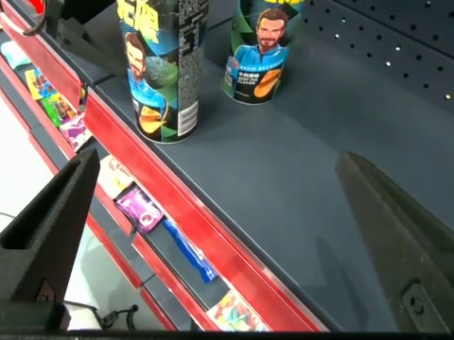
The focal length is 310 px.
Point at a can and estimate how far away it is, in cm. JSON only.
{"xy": [163, 24], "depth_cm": 20.0}
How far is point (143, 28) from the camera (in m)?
0.206
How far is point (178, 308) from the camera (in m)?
0.980
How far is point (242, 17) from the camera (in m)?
0.271
